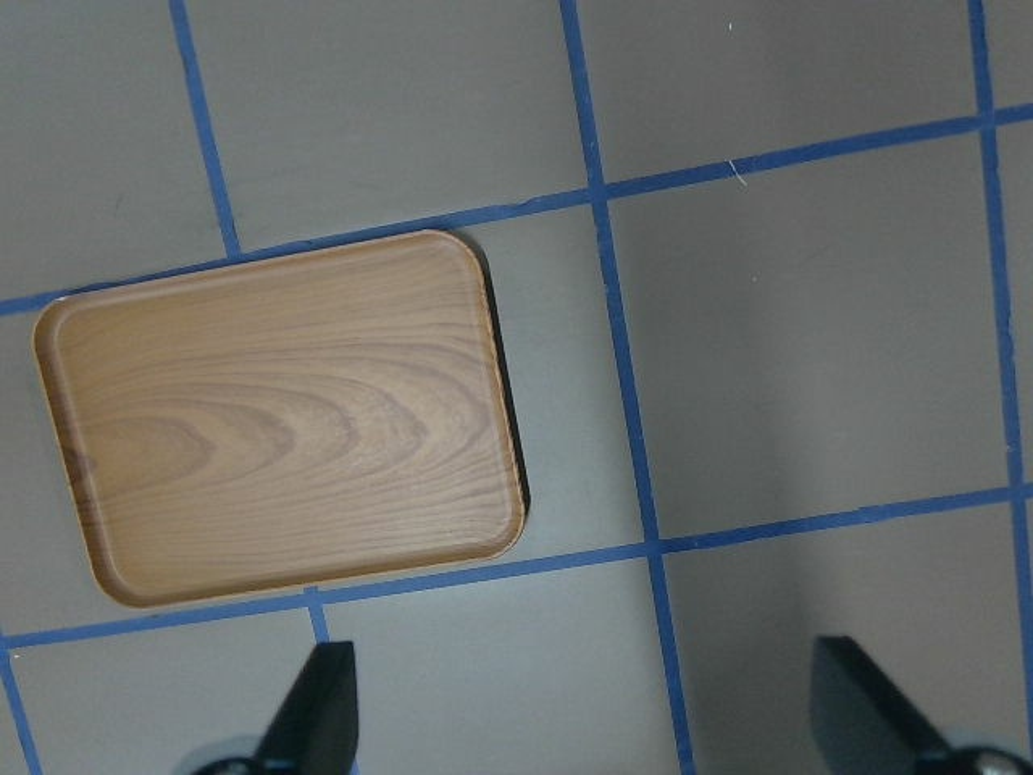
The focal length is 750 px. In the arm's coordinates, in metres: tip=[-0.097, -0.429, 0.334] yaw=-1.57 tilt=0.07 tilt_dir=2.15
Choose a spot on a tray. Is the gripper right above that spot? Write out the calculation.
Tray: at (281, 420)
Where the gripper would land: (570, 401)
Error right in the picture ≈ -0.196 m
Error up in the picture ≈ -0.012 m
Picture right, in the arm's axes = (cos(yaw), sin(yaw)) = (cos(-1.57), sin(-1.57)) = (0.001, -1.000)
Picture up, in the arm's axes = (-sin(yaw), cos(yaw)) = (1.000, 0.001)
Move = error right × picture right + error up × picture up = -0.196 × (0.001, -1.000) + (-0.012) × (1.000, 0.001) = (-0.012, 0.196) m
Target = tip + move = (-0.097, -0.429) + (-0.012, 0.196) = (-0.109, -0.233) m
Distance to move = √((-0.012)² + 0.196²) = 0.196 m
Lined up (within 0.02 m)? 0.196 ≥ 0.02, so no
